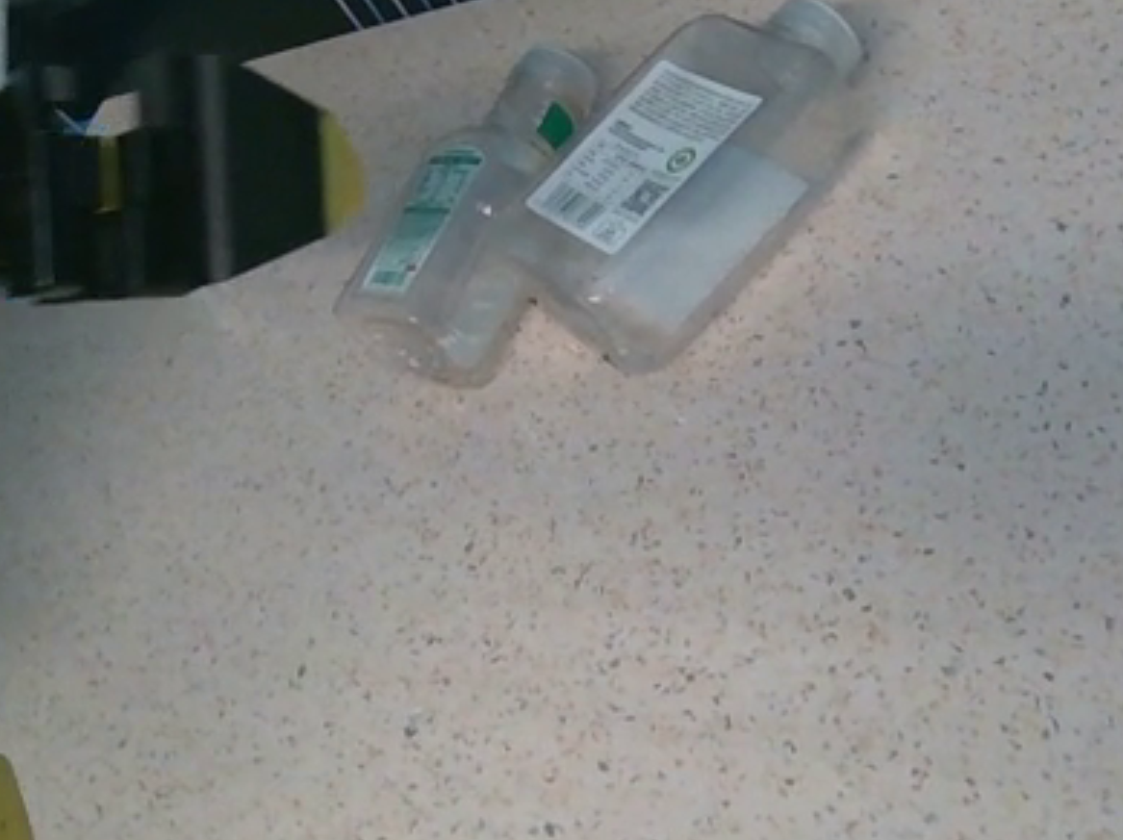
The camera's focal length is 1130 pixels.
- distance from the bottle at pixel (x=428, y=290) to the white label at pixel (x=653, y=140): 10.8 cm.
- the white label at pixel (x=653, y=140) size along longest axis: 8.2 cm.
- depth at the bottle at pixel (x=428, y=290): 45.7 cm.
